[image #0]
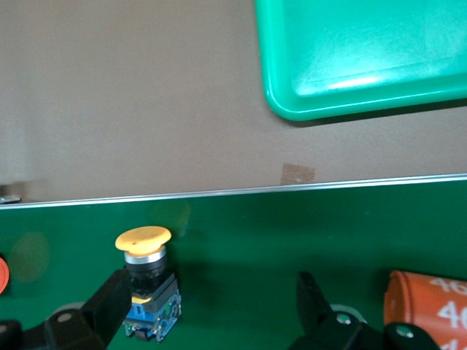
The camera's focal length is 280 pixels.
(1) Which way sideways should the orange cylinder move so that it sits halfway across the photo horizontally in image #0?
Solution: left
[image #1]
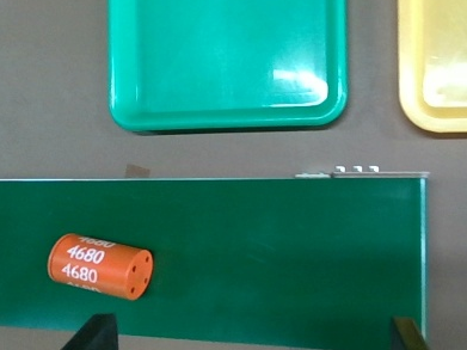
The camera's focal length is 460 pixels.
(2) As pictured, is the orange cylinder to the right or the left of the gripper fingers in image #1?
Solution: left
